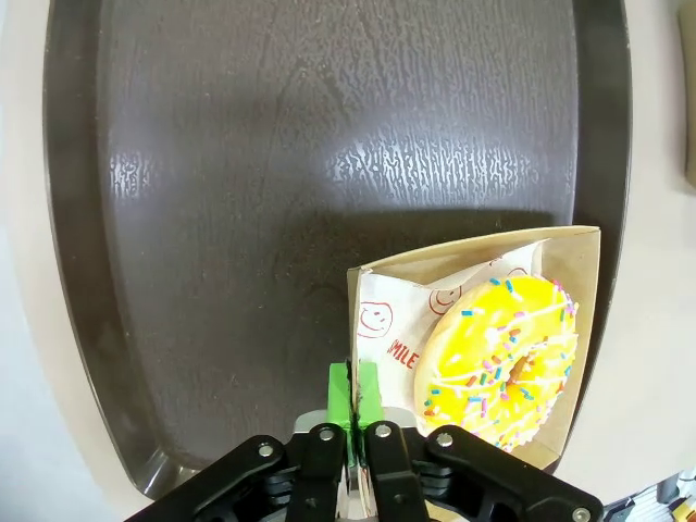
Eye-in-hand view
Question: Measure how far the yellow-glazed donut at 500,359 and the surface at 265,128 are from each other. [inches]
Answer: My estimate is 5.7 in.

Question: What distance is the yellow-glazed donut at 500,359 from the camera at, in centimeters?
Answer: Roughly 15.5 cm from the viewpoint.

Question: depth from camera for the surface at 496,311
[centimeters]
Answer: That's 15.1 cm.

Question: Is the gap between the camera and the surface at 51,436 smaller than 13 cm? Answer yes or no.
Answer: No.

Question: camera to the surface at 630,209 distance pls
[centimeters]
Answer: Roughly 19.2 cm from the viewpoint.

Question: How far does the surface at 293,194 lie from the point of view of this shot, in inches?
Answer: The surface at 293,194 sits about 7.1 in away.

